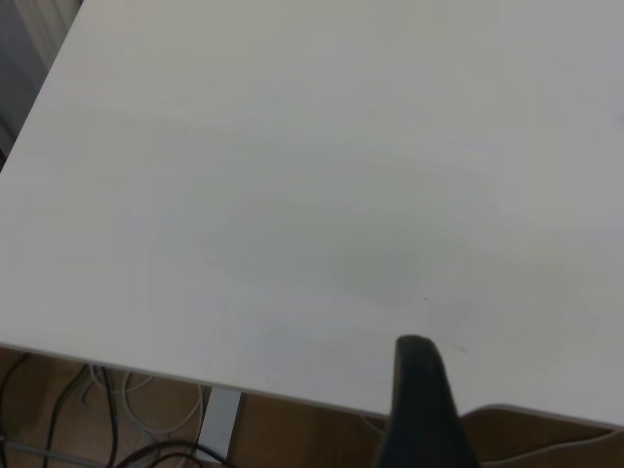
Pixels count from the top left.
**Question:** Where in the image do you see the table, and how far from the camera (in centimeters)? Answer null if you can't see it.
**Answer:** (292, 194), 52.4 cm

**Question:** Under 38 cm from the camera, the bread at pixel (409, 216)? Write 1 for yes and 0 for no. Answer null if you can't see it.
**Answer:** null

